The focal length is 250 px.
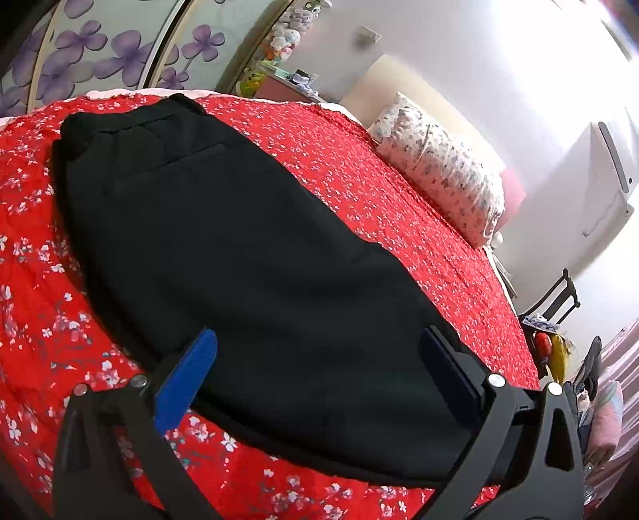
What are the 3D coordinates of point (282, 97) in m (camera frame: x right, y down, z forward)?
(-0.227, -1.031, 1.277)

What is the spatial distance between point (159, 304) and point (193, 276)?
0.028 m

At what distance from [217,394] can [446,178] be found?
3.667 feet

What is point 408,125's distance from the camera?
93.9cm

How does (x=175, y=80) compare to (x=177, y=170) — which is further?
(x=175, y=80)

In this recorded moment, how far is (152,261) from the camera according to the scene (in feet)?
0.362

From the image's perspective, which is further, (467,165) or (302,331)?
(467,165)

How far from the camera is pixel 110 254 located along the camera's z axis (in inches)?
3.56

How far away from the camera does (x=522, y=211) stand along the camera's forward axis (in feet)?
4.892

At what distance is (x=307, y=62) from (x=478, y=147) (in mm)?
1407

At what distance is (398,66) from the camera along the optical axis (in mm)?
1241

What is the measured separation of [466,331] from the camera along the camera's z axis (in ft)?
1.263

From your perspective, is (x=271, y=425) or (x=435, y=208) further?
(x=435, y=208)

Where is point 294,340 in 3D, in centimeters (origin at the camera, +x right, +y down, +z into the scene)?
(-1.6, 5.0, 15.3)

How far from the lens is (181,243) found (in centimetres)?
13.0

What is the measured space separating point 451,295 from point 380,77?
1.583 meters

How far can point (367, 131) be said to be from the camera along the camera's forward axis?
1319 mm
